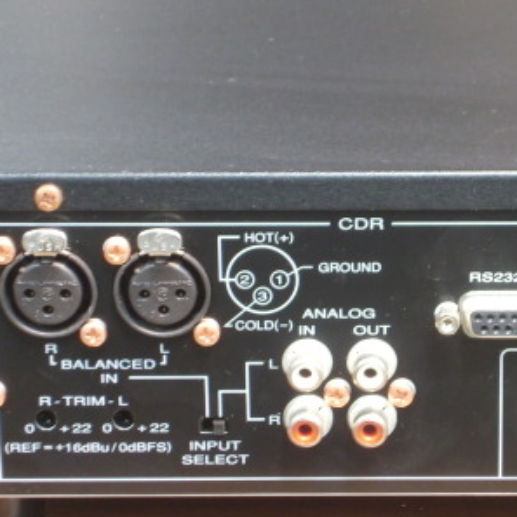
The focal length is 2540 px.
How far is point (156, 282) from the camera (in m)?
0.573
